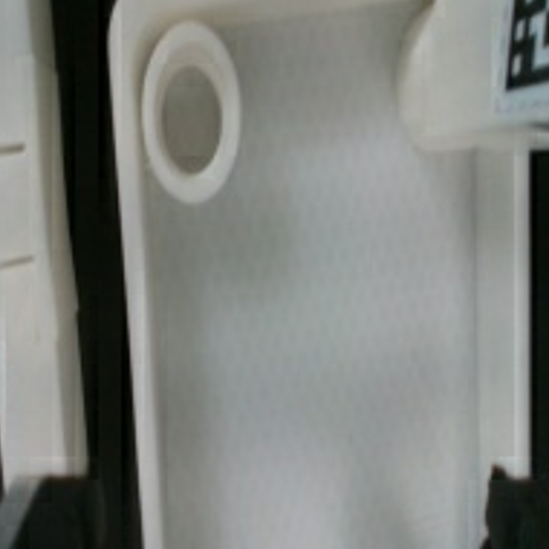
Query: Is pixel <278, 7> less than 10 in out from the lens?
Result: yes
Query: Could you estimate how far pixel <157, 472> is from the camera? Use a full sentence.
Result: From where the picture was taken, pixel <157, 472> is about 16 cm away.
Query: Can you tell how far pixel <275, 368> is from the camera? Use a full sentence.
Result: In camera coordinates, pixel <275, 368> has a depth of 19 cm.
